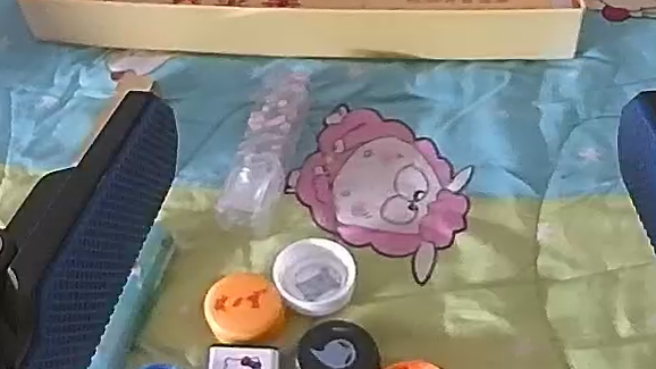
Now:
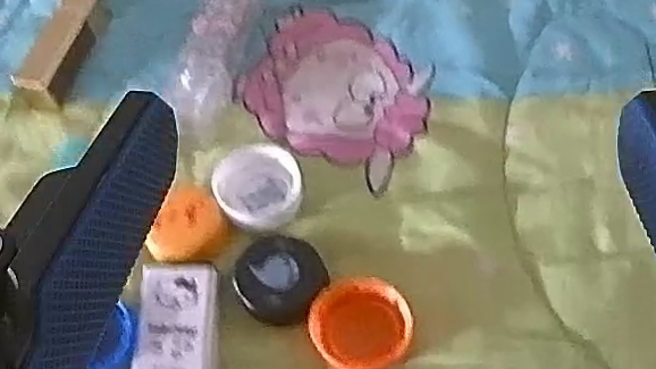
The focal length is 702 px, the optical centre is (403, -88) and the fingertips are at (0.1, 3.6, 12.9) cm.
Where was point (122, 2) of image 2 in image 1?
[174, 90]
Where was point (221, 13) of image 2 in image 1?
[276, 110]
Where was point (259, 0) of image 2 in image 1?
[308, 97]
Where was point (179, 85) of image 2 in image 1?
[238, 179]
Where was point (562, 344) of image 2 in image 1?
out of view
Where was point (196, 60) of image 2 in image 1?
[254, 156]
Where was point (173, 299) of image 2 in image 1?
out of view
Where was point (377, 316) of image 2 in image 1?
out of view
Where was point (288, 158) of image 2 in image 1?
[342, 250]
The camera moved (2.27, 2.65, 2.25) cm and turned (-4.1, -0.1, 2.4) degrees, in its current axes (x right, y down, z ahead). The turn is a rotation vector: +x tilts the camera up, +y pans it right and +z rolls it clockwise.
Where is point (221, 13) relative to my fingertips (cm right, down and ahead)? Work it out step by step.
Match in image 1: (276, 110)
Lens distortion: small
Corrected for the turn = (276, 110) rotated by (4.1, 0.1, -2.4) degrees = (287, 62)
Shift in x = 287 - 221 = 66 px
Pixels from centre = 287 - 403 = -116 px
Depth = (focal length · move right - pixels from centre · move ahead) / shift = (702 · 2.27 - (-116) · 2.25) / 66 = (1593.54 - (-261)) / 66 = 1854.54 / 66 = 28.1 cm
Right of the camera ≈ -7.5 cm
Down from the camera ≈ 4.1 cm
Offset = (right, down, depth) - fingertips = (-7.5, 4.1, 28.1) - (0.1, 3.6, 12.9) = (-7.6, 0.5, 15.2) cm
Is that point where the fingertips would close? no
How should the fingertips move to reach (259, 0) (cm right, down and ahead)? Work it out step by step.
Match in image 1: (308, 97)
Lens distortion: small
Corrected for the turn = (308, 97) rotated by (4.1, 0.1, -2.4) degrees = (317, 48)
Shift in x = 317 - 259 = 58 px
Pixels from centre = 317 - 403 = -86 px
Depth = (focal length · move right - pixels from centre · move ahead) / shift = (702 · 2.27 - (-86) · 2.25) / 58 = (1593.54 - (-193.5)) / 58 = 1787.04 / 58 = 30.8 cm
Right of the camera = (x - centre x) · depth / focal length = (259 - 403) · 30.8 / 702 = -6.3 cm
Down from the camera = (y - centre y) · depth / focal length = (0 - (-88)) · 30.8 / 702 = 3.9 cm
Offset = (right, down, depth) - fingertips = (-6.3, 3.9, 30.8) - (0.1, 3.6, 12.9) = (-6.4, 0.3, 17.9) cm
Is that point where the fingertips would close? no
